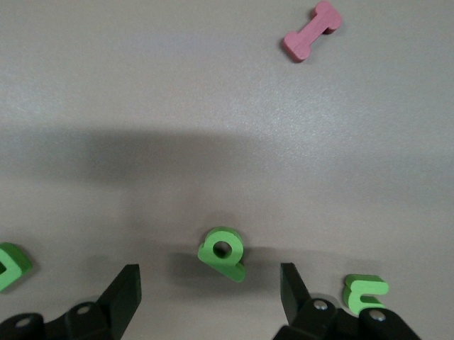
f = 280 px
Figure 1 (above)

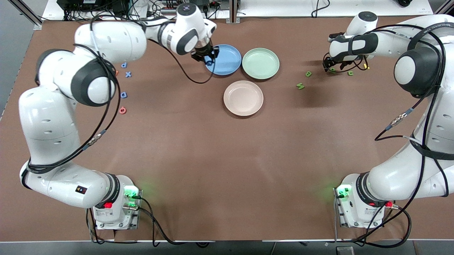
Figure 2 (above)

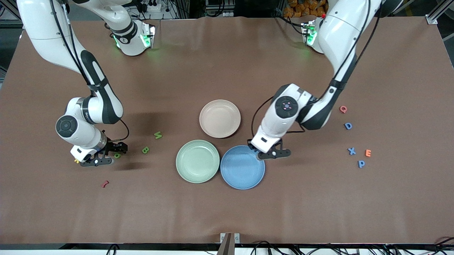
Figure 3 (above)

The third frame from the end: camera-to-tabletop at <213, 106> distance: 0.16 metres
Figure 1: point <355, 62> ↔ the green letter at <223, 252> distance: 0.14 metres
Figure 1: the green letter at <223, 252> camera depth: 0.17 metres
